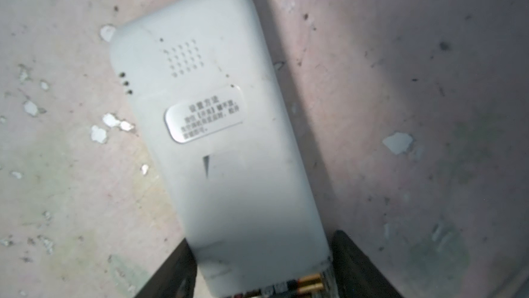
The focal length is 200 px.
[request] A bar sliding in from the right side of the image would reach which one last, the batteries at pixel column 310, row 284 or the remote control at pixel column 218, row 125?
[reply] the remote control
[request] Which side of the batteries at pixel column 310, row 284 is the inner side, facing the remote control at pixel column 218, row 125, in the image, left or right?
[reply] left
